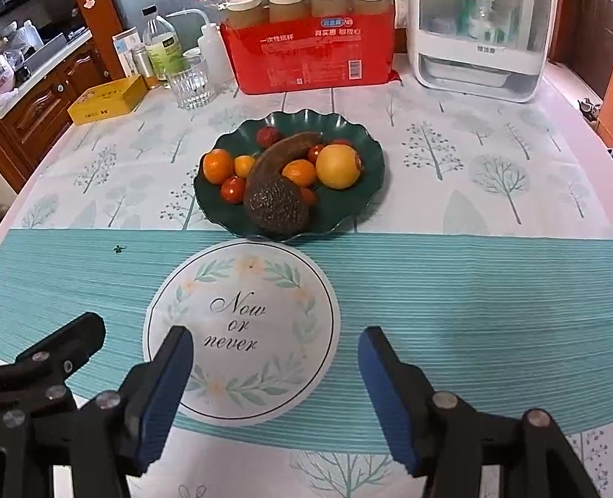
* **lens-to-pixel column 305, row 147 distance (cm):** 42.6
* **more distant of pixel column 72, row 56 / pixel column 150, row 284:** pixel column 72, row 56
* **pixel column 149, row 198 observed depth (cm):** 44.8
